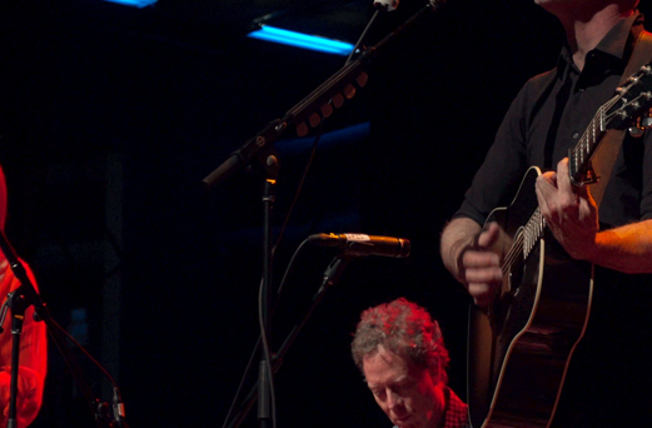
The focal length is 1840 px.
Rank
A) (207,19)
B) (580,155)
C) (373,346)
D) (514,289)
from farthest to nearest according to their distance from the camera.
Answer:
(207,19) > (373,346) > (514,289) > (580,155)

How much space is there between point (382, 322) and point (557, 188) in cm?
295

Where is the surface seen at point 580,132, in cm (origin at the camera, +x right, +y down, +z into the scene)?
(56, -18, 407)

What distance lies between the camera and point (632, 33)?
4.16 m

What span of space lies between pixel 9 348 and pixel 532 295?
8.49ft

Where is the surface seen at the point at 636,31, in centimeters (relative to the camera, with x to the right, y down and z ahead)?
(70, -41, 418)

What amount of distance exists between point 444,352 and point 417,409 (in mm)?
374

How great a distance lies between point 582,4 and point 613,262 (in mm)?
1039

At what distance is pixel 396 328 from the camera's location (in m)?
6.29

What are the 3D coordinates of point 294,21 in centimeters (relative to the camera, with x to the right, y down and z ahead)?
(-26, -163, 1559)

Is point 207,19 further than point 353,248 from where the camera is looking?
Yes

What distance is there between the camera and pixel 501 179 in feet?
15.9

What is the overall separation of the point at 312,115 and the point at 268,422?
0.86 meters

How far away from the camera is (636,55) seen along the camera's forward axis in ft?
13.3

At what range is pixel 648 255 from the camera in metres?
3.41

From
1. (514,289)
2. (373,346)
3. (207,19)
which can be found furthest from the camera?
(207,19)

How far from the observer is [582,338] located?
3724mm

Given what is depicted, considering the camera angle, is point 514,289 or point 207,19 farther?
point 207,19

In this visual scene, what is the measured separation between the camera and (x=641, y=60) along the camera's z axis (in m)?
4.02

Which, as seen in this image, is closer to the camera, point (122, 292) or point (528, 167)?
point (528, 167)

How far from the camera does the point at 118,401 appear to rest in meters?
5.08

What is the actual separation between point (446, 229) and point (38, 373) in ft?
5.68

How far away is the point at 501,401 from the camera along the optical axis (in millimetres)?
3907
